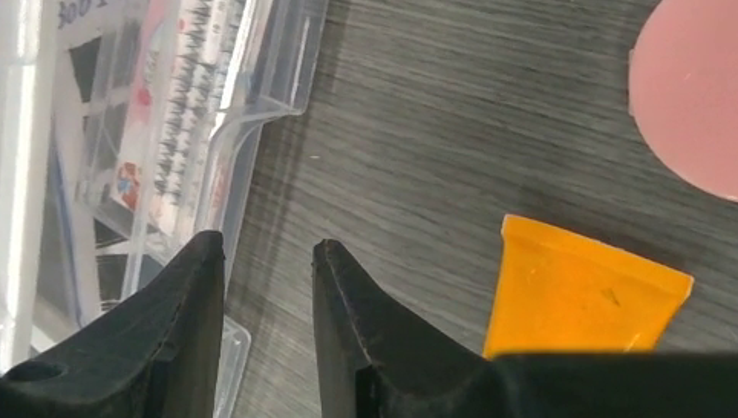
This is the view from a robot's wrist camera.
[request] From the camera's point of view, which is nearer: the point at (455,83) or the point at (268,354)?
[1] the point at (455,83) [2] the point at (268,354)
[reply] [1]
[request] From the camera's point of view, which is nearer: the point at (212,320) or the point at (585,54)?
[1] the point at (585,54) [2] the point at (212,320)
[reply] [2]
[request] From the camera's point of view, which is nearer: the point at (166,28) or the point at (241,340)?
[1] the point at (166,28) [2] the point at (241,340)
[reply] [1]
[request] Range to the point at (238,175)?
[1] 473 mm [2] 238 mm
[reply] [2]
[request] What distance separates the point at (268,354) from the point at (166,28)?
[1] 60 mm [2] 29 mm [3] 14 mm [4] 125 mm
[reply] [4]
